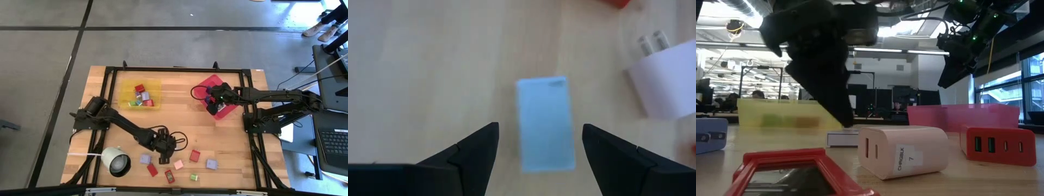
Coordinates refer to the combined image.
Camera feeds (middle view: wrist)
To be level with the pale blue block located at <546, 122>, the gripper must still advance 1 cm.
